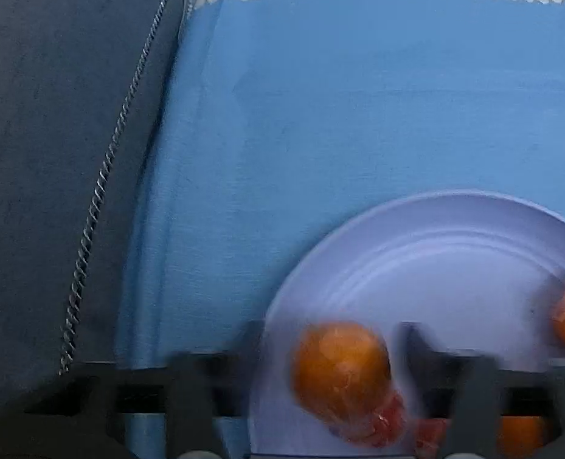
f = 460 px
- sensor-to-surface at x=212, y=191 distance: 10 inches
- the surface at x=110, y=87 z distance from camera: 10 inches
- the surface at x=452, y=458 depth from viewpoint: 2 inches
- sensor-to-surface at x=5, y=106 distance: 7 inches
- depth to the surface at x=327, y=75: 12 inches
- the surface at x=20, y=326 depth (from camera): 7 inches
